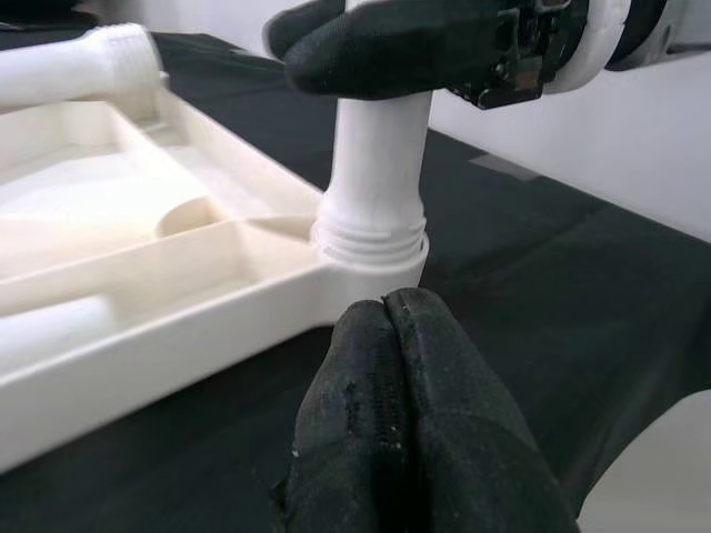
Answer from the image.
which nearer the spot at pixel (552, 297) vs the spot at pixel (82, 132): The spot at pixel (552, 297).
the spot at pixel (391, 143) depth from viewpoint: 16.7 cm.
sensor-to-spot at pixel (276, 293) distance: 17.7 cm.
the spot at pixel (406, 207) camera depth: 19.0 cm.
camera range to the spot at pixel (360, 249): 19.0 cm.
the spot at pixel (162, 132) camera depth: 37.2 cm.
